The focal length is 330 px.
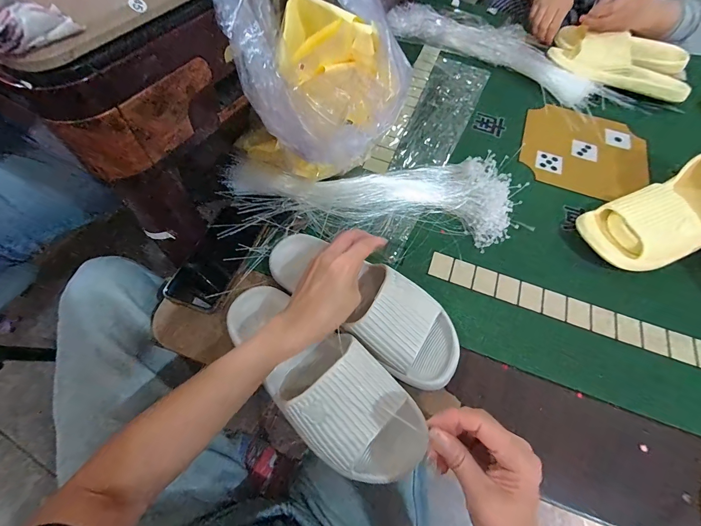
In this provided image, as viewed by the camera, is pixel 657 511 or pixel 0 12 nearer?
pixel 0 12

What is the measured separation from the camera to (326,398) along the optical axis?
1.038ft

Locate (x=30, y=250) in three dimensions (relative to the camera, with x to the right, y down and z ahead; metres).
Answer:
(-0.453, -0.018, 0.471)

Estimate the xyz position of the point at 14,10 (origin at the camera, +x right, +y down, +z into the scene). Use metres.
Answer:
(-0.211, -0.158, 0.208)

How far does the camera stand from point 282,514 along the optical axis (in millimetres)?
381

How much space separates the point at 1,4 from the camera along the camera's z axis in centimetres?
20.5

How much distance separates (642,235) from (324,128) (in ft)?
1.485

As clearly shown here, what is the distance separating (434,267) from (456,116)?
0.331 metres

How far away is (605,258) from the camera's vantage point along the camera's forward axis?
47.1 centimetres

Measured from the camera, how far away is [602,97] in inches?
25.34

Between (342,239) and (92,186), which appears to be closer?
(342,239)

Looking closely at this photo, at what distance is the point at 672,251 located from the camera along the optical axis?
45.4cm

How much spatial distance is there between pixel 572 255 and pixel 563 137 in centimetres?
25.7

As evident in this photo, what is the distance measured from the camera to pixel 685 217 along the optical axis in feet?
1.459

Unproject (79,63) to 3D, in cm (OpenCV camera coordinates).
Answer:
(-20.0, -14.7, 24.6)

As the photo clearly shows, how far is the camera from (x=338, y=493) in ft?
1.416

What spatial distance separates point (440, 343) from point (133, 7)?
1.391 feet

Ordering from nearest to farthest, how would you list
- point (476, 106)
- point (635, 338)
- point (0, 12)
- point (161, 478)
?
point (0, 12) < point (161, 478) < point (635, 338) < point (476, 106)

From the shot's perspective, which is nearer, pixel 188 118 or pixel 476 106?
pixel 188 118

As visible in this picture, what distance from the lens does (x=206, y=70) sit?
0.337m

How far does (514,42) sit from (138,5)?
70.3 cm

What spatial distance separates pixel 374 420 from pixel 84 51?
385 mm

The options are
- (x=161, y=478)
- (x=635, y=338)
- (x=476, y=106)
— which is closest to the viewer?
(x=161, y=478)
